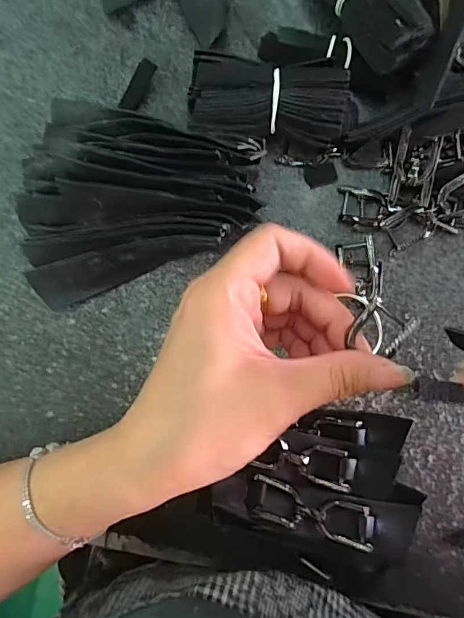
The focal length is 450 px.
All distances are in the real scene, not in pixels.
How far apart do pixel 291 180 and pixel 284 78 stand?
59mm

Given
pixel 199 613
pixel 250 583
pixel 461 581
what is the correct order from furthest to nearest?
1. pixel 461 581
2. pixel 250 583
3. pixel 199 613

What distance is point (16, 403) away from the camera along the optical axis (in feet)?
0.943

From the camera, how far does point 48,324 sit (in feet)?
0.947

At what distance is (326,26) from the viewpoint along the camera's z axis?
28.2 cm

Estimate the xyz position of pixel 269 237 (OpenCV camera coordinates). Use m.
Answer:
(0.016, -0.031, 0.196)

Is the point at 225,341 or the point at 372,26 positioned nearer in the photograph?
the point at 225,341

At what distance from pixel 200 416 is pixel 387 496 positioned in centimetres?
14.5

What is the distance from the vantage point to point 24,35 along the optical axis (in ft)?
0.960

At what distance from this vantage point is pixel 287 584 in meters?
0.255

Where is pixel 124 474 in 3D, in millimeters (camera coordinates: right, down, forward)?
(-43, 66, 182)

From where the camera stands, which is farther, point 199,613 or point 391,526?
point 391,526

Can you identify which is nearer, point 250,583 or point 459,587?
point 250,583

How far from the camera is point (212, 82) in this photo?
26.0 centimetres

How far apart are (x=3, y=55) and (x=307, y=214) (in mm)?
223

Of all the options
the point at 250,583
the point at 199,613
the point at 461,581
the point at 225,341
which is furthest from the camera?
the point at 461,581

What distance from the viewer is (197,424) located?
17.3cm

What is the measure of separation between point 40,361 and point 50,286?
48 millimetres

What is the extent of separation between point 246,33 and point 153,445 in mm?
257

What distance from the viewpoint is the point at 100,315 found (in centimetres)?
28.6

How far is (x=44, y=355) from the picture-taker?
288 millimetres

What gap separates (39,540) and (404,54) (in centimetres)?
30.6

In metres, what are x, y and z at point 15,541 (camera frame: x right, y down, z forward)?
(-0.096, 0.103, 0.206)
